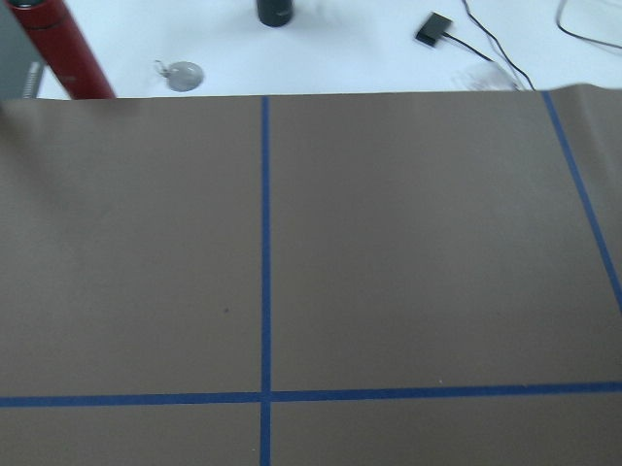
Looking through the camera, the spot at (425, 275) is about 20.3 inches away.
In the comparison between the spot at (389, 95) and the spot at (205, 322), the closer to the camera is the spot at (205, 322).
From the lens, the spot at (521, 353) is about 18.9 inches away.
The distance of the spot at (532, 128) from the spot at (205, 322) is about 19.4 inches.
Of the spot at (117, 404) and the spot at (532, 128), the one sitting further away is the spot at (532, 128).
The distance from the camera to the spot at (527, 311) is 19.7 inches.
